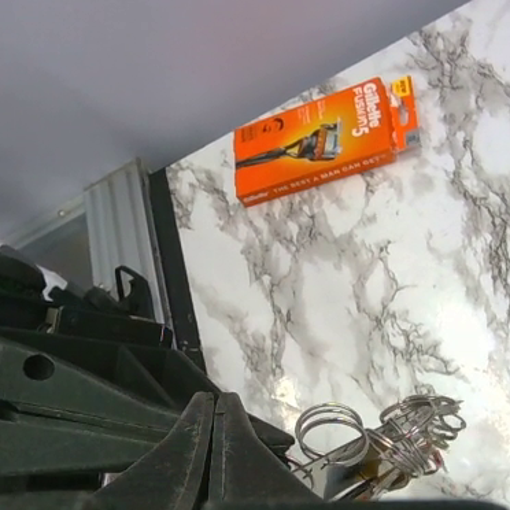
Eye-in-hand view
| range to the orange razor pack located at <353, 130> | 572 millimetres |
